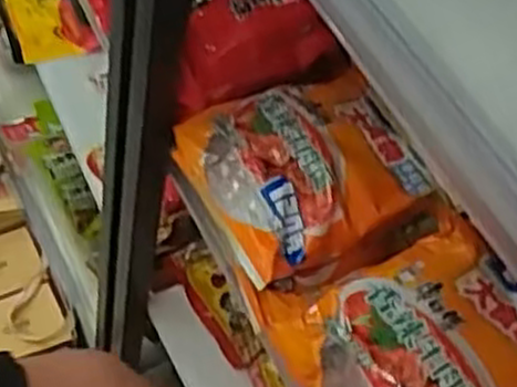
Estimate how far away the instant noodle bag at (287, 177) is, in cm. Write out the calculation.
Endpoints: (218, 225), (385, 117)
True span ≈ 15.1 cm
Span in the image = √((385 - 218)² + (225 - 117)²) = 199 px
Focal length ≈ 870 px
Distance from the camera = focal length · true span / span in the image = 870 · 15.1 / 199 = 66.0 cm
